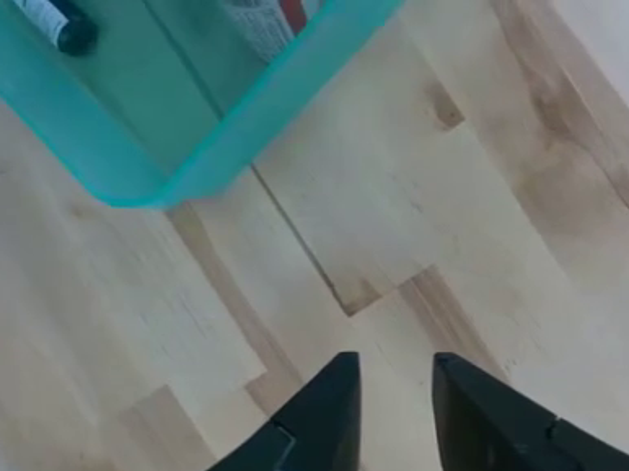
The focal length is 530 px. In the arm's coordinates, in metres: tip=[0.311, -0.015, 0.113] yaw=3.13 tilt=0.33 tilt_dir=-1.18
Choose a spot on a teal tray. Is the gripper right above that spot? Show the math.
Teal tray: at (157, 113)
Spot straight below the gripper: (418, 318)
Gap right in the picture ≈ -0.115 m
Gap up in the picture ≈ 0.090 m
Picture right, in the arm's axes = (cos(yaw), sin(yaw)) = (cos(3.13), sin(3.13)) = (-1.000, 0.012)
Picture up, in the arm's axes = (-sin(yaw), cos(yaw)) = (-0.012, -1.000)
Move = gap right * picture right + gap up * picture up = -0.115 * (-1.000, 0.012) + 0.090 * (-0.012, -1.000) = (0.114, -0.091) m
Goal = tip + move = (0.311, -0.015) + (0.114, -0.091) = (0.425, -0.106) m
Distance to move = sqrt(0.114^2 + (-0.091)^2) = 0.146 m
Lined up (within 0.02 m)? 0.146 >= 0.02, so no
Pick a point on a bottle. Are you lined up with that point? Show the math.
Bottle: at (70, 41)
Spot straight below the gripper: (418, 318)
Gap right in the picture ≈ -0.149 m
Gap up in the picture ≈ 0.118 m
Picture right, in the arm's axes = (cos(yaw), sin(yaw)) = (cos(3.13), sin(3.13)) = (-1.000, 0.012)
Picture up, in the arm's axes = (-sin(yaw), cos(yaw)) = (-0.012, -1.000)
Move = gap right * picture right + gap up * picture up = -0.149 * (-1.000, 0.012) + 0.118 * (-0.012, -1.000) = (0.148, -0.120) m
Goal = tip + move = (0.311, -0.015) + (0.148, -0.120) = (0.459, -0.135) m
Distance to move = sqrt(0.148^2 + (-0.120)^2) = 0.191 m
Lined up (within 0.02 m)? 0.191 >= 0.02, so no
